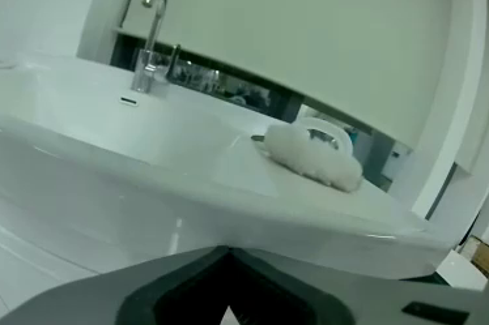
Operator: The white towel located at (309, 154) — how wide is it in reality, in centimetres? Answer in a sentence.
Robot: I'd estimate 6.6 centimeters.
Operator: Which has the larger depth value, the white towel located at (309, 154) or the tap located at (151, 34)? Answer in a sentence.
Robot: My answer is the tap.
